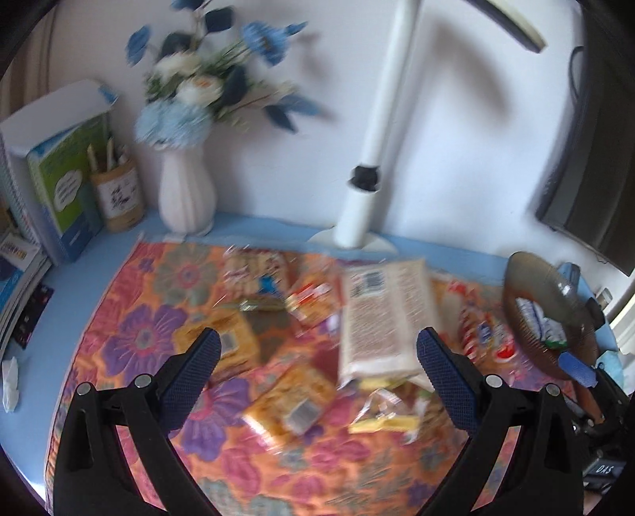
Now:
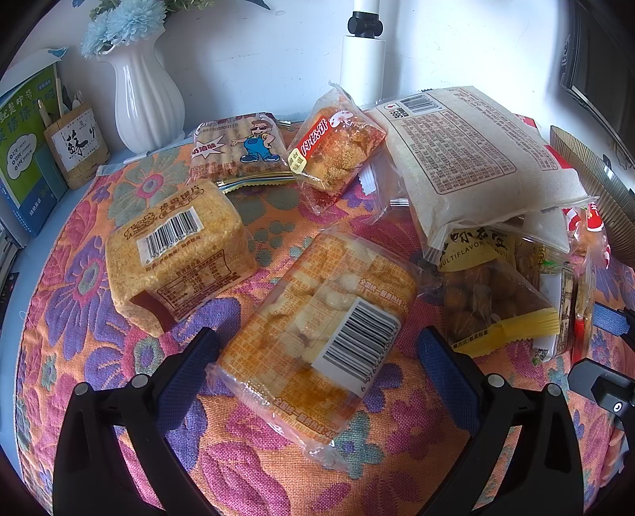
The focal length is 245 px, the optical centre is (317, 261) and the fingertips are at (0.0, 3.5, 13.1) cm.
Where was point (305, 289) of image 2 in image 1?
[285, 389]
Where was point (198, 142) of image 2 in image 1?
[229, 265]
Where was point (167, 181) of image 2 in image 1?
[202, 277]
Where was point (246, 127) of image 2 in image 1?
[264, 262]
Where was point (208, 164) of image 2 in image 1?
[237, 290]
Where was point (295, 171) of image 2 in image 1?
[289, 309]
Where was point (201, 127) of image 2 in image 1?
[232, 251]
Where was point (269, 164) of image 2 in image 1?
[275, 298]
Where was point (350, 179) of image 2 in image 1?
[321, 320]
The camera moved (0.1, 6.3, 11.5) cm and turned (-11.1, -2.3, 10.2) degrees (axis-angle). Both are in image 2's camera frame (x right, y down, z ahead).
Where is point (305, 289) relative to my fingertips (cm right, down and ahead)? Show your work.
Same point in image 1: (285, 389)
Lens distortion: too large to triangulate
Depth ≈ 8.8 cm
Right of the camera = (x - centre x) × depth / focal length = (305 - 317) × 8.8 / 245 = -0.4 cm
Down from the camera = (y - centre y) × depth / focal length = (289 - 261) × 8.8 / 245 = 1.0 cm
Offset = (right, down, depth) - fingertips = (-0.4, 1.0, 8.8) - (0.0, 3.5, 13.1) = (-0.4, -2.5, -4.3) cm
Is that point where the fingertips would close? no
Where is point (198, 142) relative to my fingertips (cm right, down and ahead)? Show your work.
Same point in image 1: (229, 265)
Lens distortion: too large to triangulate
Depth ≈ 15.8 cm
Right of the camera ≈ -9.3 cm
Down from the camera ≈ -9.3 cm
Offset = (right, down, depth) - fingertips = (-9.3, -9.3, 15.8) - (0.0, 3.5, 13.1) = (-9.3, -12.8, 2.7) cm
Is that point where the fingertips would close? no
